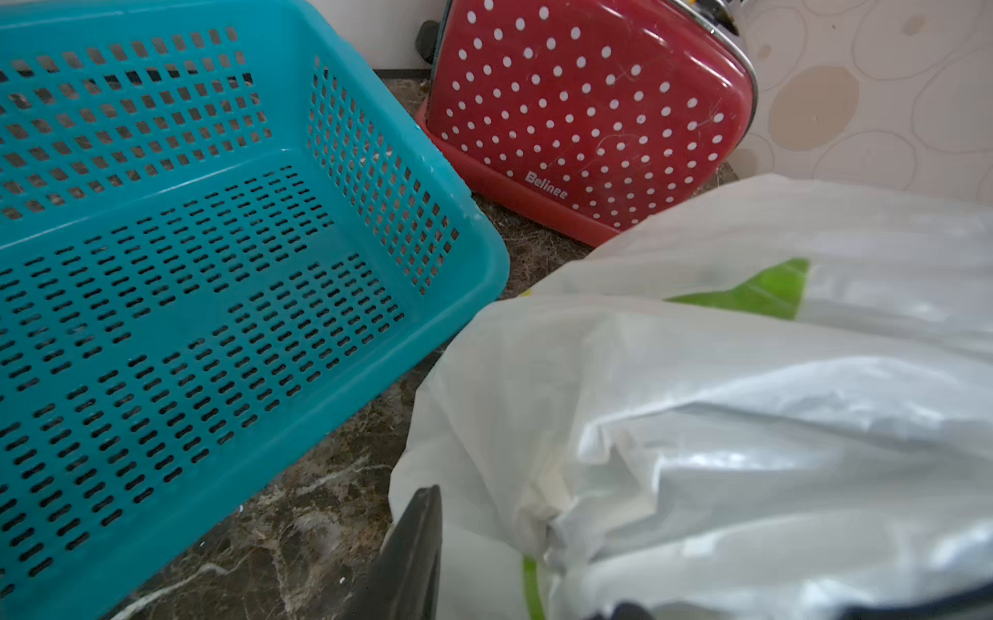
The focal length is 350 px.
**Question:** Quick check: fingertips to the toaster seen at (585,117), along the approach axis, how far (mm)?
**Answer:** 243

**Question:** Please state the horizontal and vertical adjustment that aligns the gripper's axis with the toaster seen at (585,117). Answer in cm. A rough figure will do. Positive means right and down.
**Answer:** (7, -9)

